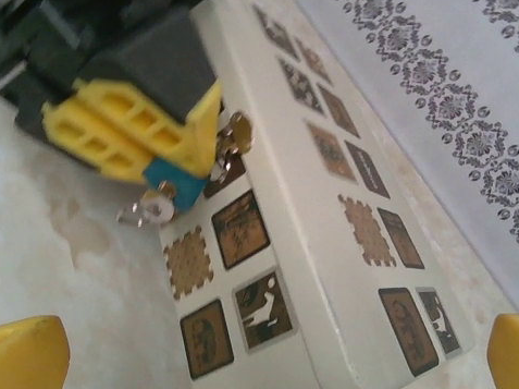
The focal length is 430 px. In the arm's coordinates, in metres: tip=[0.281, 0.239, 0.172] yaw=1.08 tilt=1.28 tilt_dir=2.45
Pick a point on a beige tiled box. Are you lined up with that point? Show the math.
Beige tiled box: at (309, 270)
Where the gripper would land if it went straight down: below the picture
Offset right in the picture ≈ 0.042 m
Offset up in the picture ≈ 0.052 m
Picture right, in the arm's axes = (cos(yaw), sin(yaw)) = (cos(1.08), sin(1.08)) = (0.471, 0.882)
Picture up, in the arm's axes = (-sin(yaw), cos(yaw)) = (-0.882, 0.471)
Move = offset right × picture right + offset up × picture up = 0.042 × (0.471, 0.882) + 0.052 × (-0.882, 0.471) = (-0.026, 0.062) m
New position = tip + move = (0.281, 0.239) + (-0.026, 0.062) = (0.255, 0.301) m
Length of the move = √((-0.026)² + 0.062²) = 0.067 m
Lined up (within 0.02 m)? 0.067 ≥ 0.02, so no
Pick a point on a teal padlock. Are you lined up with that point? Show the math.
Teal padlock: at (170, 181)
Where the gripper would land if it went straight down: below the picture
Offset right in the picture ≈ -0.015 m
Offset up in the picture ≈ 0.084 m
Picture right, in the arm's axes = (cos(yaw), sin(yaw)) = (cos(1.08), sin(1.08)) = (0.471, 0.882)
Picture up, in the arm's axes = (-sin(yaw), cos(yaw)) = (-0.882, 0.471)
Move = offset right × picture right + offset up × picture up = -0.015 × (0.471, 0.882) + 0.084 × (-0.882, 0.471) = (-0.081, 0.026) m
New position = tip + move = (0.281, 0.239) + (-0.081, 0.026) = (0.200, 0.265) m
Length of the move = √((-0.081)² + 0.026²) = 0.085 m
Lined up (within 0.02 m)? 0.085 ≥ 0.02, so no
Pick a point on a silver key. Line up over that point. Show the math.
Silver key: at (153, 207)
Where the gripper would land if it went straight down: below the picture
Offset right in the picture ≈ -0.018 m
Offset up in the picture ≈ 0.071 m
Picture right, in the arm's axes = (cos(yaw), sin(yaw)) = (cos(1.08), sin(1.08)) = (0.471, 0.882)
Picture up, in the arm's axes = (-sin(yaw), cos(yaw)) = (-0.882, 0.471)
Move = offset right × picture right + offset up × picture up = -0.018 × (0.471, 0.882) + 0.071 × (-0.882, 0.471) = (-0.071, 0.018) m
New position = tip + move = (0.281, 0.239) + (-0.071, 0.018) = (0.210, 0.257) m
Length of the move = √((-0.071)² + 0.018²) = 0.073 m
Lined up already (within 0.02 m)? 0.073 ≥ 0.02, so no
